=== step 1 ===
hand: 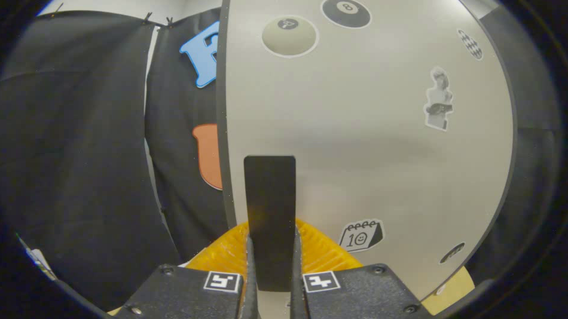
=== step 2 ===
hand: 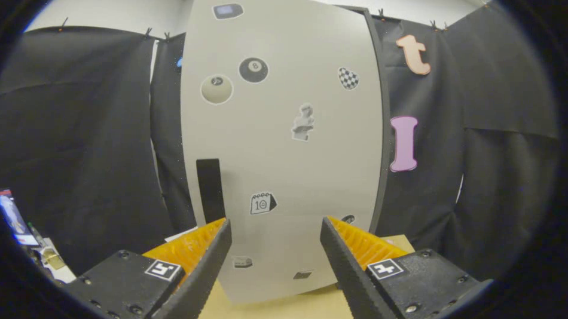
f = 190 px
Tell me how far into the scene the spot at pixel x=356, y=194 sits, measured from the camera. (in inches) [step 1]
~6.8 inches
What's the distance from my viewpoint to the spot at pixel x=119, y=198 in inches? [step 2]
~28.8 inches
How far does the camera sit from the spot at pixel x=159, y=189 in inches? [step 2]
~38.1 inches
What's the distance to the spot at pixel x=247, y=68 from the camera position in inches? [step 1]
~6.4 inches
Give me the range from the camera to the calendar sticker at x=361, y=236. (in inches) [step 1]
~7.1 inches
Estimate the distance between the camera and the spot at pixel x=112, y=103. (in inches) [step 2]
~26.1 inches
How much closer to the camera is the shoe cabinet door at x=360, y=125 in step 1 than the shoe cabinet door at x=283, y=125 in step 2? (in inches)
4.8 inches
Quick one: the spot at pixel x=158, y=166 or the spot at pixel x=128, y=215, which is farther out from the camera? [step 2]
the spot at pixel x=158, y=166
